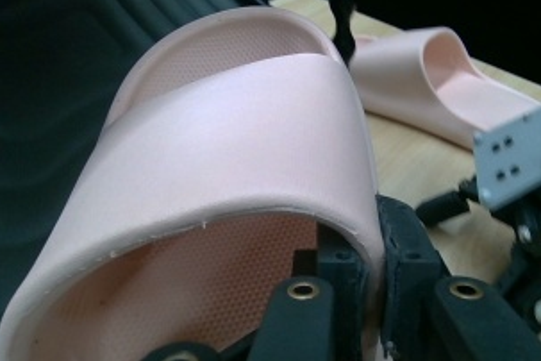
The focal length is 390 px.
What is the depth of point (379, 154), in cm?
38.6
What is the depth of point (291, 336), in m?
0.059
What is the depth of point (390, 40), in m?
0.395
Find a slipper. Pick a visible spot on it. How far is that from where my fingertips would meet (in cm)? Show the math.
Where the fingertips would meet: pixel (354, 233), depth ≈ 11.4 cm
Slipper: pixel (422, 86), depth ≈ 37.2 cm
Forward = object depth - fingertip depth = 37.2 - 11.4 = 25.8 cm
Right of the fingertips ≈ 8.7 cm
Down from the fingertips ≈ -12.4 cm
Straight-line distance = √(forward² + right² + down²) = √(25.8² + 8.7² + (-12.4)²) = 29.9 cm
